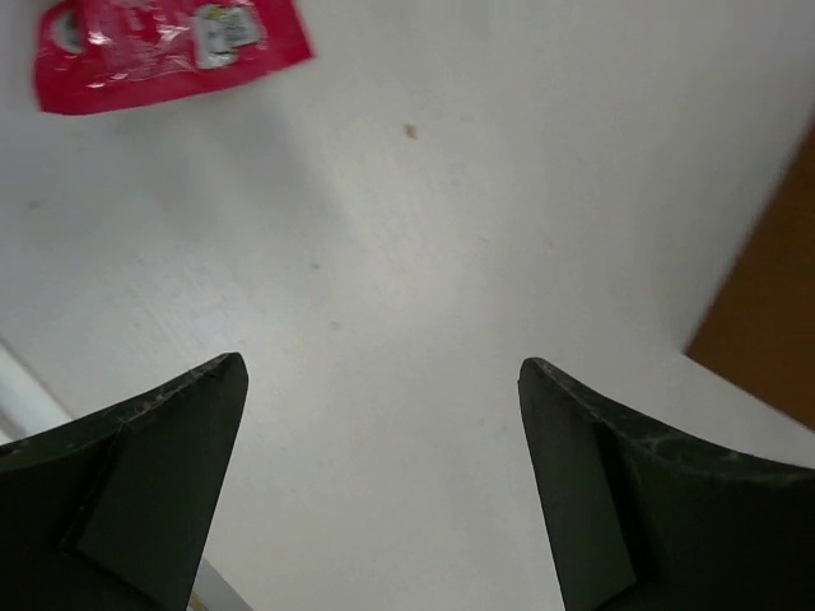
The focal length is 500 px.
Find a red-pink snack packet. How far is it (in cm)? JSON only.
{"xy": [108, 54], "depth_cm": 17.6}
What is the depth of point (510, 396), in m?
0.321
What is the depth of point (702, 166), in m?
0.296
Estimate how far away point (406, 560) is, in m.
0.351
